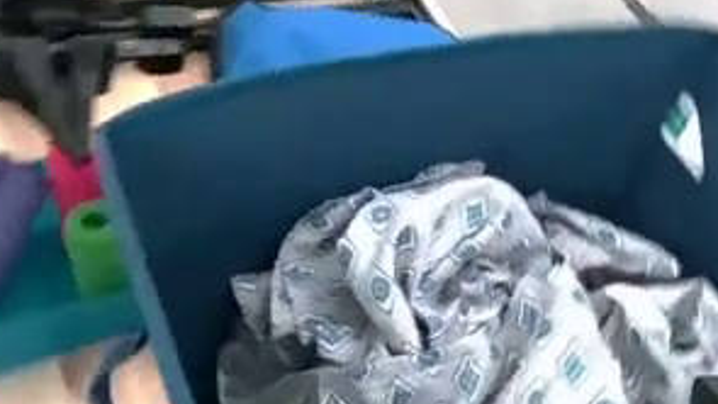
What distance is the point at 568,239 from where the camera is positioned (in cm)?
47.7

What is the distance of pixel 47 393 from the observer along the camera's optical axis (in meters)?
0.56

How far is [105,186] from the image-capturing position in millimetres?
361

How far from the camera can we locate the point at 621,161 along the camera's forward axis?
55.9 cm

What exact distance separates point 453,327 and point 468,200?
0.07 metres

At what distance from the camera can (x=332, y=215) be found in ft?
1.51

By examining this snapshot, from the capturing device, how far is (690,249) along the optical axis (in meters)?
0.53

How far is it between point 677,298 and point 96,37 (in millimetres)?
392

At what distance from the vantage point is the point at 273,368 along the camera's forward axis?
1.559ft

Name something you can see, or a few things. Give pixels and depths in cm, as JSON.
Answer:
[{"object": "gown", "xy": [480, 366], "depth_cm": 39.6}]

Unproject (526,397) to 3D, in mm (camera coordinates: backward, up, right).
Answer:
(-389, -99, 85)

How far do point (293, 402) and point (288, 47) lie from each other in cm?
63.5

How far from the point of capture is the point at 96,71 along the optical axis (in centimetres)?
52.1

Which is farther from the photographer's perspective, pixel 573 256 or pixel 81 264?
pixel 81 264

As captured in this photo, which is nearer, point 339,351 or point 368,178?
point 339,351

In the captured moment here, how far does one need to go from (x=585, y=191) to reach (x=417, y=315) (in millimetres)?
215

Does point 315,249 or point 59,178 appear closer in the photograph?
point 315,249

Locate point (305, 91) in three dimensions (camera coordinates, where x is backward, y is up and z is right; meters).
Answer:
(-0.414, 0.055, -0.026)
